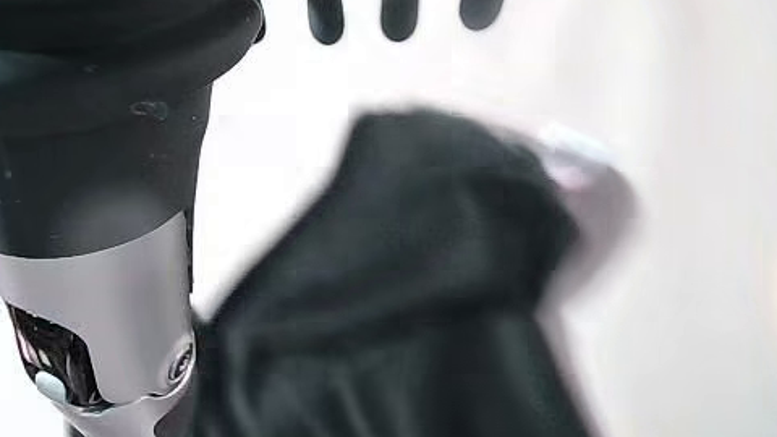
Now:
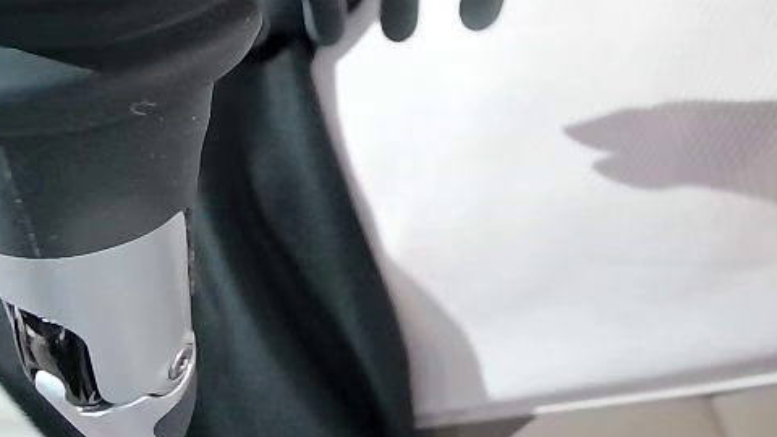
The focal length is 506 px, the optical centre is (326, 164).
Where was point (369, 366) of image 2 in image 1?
out of view
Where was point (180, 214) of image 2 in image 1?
on the gripper
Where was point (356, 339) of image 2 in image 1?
out of view
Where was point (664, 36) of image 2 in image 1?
out of view
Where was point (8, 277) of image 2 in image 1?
on the gripper
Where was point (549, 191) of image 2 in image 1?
out of view
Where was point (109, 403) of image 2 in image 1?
on the gripper
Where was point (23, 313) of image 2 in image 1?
on the gripper
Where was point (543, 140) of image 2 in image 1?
out of view
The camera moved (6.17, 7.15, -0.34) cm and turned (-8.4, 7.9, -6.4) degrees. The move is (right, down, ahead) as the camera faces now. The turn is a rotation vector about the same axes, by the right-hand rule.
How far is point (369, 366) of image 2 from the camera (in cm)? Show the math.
Match in image 1: out of view, so can't triangulate
Estimated depth ≈ 28.6 cm
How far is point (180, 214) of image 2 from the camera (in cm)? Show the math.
Match in image 1: it moves with the camera, so can't triangulate
Estimated depth ≈ 7.4 cm
